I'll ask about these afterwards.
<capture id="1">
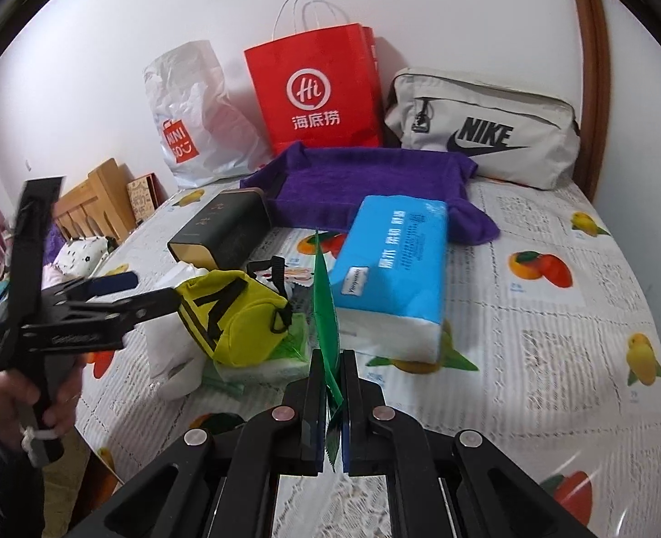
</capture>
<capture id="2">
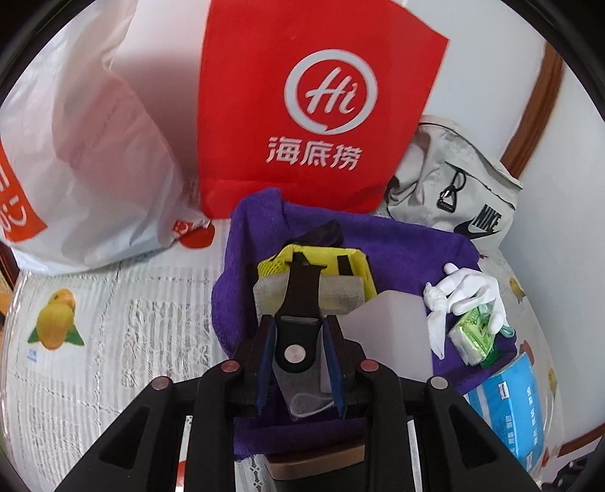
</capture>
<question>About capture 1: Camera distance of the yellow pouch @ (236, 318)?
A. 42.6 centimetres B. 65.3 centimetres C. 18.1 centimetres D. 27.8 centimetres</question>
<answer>C</answer>
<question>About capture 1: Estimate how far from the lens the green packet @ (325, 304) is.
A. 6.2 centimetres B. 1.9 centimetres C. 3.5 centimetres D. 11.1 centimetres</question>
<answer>D</answer>
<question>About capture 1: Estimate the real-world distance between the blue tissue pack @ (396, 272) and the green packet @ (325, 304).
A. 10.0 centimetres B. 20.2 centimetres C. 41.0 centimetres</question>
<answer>A</answer>
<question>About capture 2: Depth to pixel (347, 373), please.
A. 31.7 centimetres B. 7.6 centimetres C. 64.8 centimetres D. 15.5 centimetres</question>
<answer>B</answer>
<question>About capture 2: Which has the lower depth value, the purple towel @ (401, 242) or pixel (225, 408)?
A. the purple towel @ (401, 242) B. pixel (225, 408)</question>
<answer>B</answer>
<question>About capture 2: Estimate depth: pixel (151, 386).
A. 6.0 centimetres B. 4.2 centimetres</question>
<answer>A</answer>
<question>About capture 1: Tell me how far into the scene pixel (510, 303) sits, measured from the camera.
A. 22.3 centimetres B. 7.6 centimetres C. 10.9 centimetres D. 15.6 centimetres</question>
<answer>A</answer>
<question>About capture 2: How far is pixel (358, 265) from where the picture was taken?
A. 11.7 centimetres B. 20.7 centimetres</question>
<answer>B</answer>
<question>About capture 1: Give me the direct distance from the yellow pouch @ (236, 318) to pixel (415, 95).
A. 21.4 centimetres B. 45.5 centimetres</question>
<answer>B</answer>
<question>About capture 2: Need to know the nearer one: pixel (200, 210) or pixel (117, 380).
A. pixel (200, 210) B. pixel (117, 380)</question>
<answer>B</answer>
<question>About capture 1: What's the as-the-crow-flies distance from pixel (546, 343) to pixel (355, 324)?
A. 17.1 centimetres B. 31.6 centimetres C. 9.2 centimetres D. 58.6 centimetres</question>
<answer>A</answer>
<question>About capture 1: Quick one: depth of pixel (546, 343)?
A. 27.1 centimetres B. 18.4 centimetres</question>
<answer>B</answer>
